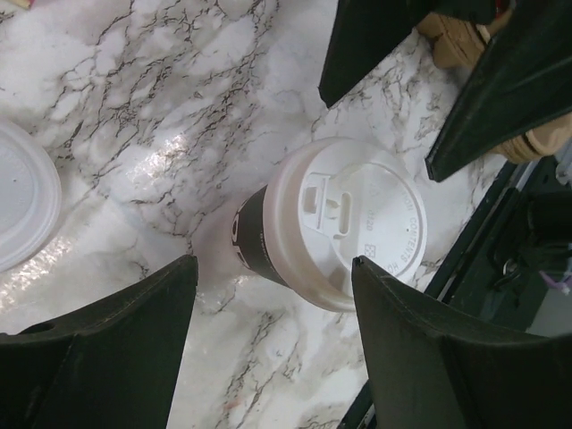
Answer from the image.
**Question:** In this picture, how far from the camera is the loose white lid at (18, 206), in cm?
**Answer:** 20.3 centimetres

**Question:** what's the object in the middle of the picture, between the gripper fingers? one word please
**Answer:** cup

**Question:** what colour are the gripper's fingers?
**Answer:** the gripper's fingers are black.

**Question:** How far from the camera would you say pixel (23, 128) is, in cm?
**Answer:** 21.2 centimetres

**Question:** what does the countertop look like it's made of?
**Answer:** white marble with grey veins

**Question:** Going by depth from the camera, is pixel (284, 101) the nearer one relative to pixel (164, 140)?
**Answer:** no

